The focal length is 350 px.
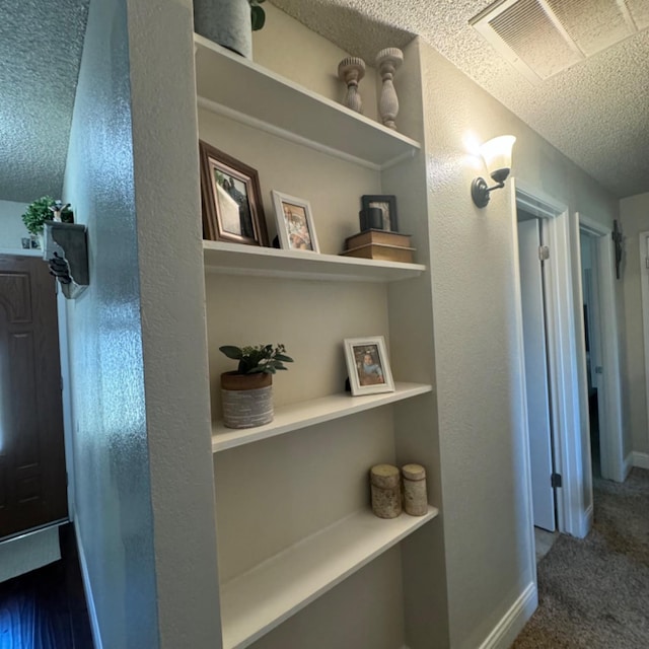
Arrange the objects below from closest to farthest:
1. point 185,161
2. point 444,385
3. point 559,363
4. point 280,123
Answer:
point 185,161 → point 280,123 → point 444,385 → point 559,363

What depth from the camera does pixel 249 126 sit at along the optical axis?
1070mm

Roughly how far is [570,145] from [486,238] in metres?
1.25

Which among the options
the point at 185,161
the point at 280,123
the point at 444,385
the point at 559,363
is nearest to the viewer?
the point at 185,161

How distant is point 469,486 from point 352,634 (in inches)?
27.1

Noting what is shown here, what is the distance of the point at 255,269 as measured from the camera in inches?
39.8

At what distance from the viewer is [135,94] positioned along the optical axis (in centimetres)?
65

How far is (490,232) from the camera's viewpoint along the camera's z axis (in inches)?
62.4

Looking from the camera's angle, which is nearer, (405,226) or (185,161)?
(185,161)

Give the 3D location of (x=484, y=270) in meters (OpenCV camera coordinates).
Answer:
(0.71, -0.24, 1.54)

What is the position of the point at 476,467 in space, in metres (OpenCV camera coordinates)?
(0.63, 0.60, 1.43)

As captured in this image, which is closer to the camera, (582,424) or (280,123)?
(280,123)

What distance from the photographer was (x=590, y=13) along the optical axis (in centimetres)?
121

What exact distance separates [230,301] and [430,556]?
1203 millimetres

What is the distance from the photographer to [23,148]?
189cm

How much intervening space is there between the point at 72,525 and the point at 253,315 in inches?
119

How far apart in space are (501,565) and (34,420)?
3.27m

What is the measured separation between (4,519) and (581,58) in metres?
4.46

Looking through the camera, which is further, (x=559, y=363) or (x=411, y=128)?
(x=559, y=363)

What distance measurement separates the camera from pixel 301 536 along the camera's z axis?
1.14 meters

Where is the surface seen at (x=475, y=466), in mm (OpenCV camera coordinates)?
(623, 590, 1429)

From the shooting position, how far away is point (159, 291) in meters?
0.66

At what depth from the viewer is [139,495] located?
725 millimetres
